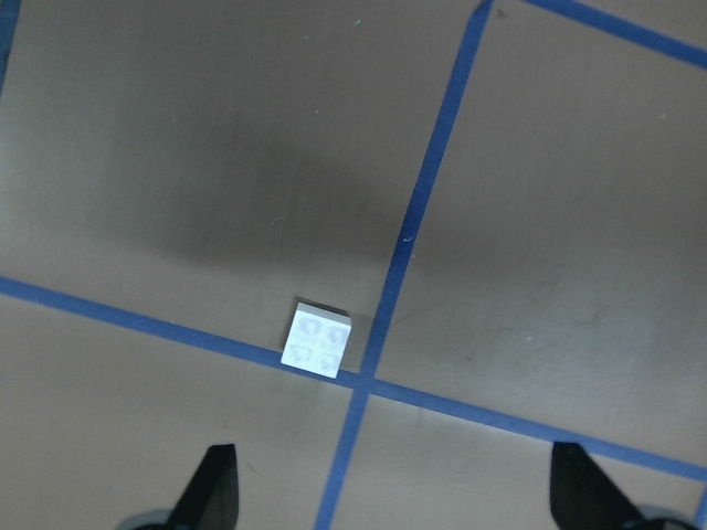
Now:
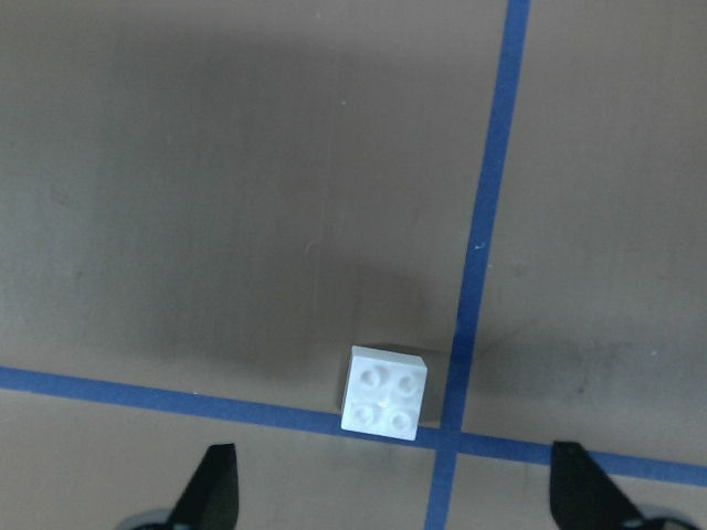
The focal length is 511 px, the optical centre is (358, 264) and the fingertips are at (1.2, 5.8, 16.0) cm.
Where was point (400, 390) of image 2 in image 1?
[328, 339]
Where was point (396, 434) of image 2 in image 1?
[321, 372]
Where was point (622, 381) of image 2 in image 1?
[502, 356]
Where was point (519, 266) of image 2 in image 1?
[436, 259]
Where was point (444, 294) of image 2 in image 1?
[375, 272]
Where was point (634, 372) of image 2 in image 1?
[512, 351]
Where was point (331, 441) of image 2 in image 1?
[273, 372]
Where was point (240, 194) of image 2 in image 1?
[225, 172]
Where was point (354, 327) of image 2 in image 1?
[301, 287]
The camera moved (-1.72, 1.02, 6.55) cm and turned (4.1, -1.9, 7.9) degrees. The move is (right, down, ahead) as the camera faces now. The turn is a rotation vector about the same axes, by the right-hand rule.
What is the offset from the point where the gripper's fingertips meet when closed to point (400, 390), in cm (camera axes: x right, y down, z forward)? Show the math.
Same point in image 1: (328, 339)
Lens distortion: small
Corrected for the turn = (328, 339) rotated by (-4.1, 1.9, -7.9) degrees = (358, 379)
Parallax in x = 358 - 400 = -42 px
Pixels from centre = 358 - 358 = 0 px
Depth = (focal length × move right - pixels from centre × move ahead) / parallax = (511 × (-1.72) - 0 × 6.55) / (-42) = (-878.92 - 0) / (-42) = -878.92 / (-42) = 20.9 cm
Right of the camera = (x - centre x) × depth / focal length = (400 - 358) × 20.9 / 511 = 1.7 cm
Down from the camera = (y - centre y) × depth / focal length = (390 - 264) × 20.9 / 511 = 5.2 cm
From the fingertips = (right, down, depth) - fingertips = (1.7, 5.2, 20.9) - (1.2, 5.8, 16.0) = (0.5, -0.6, 4.9) cm
Between the fingers? no
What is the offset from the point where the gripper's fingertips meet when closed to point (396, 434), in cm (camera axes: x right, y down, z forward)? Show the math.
Same point in image 1: (321, 372)
Lens distortion: small
Corrected for the turn = (321, 372) rotated by (-4.1, 1.9, -7.9) degrees = (355, 414)
Parallax in x = 355 - 396 = -41 px
Pixels from centre = 355 - 358 = -3 px
Depth = (focal length × move right - pixels from centre × move ahead) / parallax = (511 × (-1.72) - (-3) × 6.55) / (-41) = (-878.92 - (-19.65)) / (-41) = -859.27 / (-41) = 21.0 cm
Right of the camera = (x - centre x) × depth / focal length = (396 - 358) × 21.0 / 511 = 1.6 cm
Down from the camera = (y - centre y) × depth / focal length = (434 - 264) × 21.0 / 511 = 7.0 cm
From the fingertips = (right, down, depth) - fingertips = (1.6, 7.0, 21.0) - (1.2, 5.8, 16.0) = (0.4, 1.2, 5.0) cm
Between the fingers? no
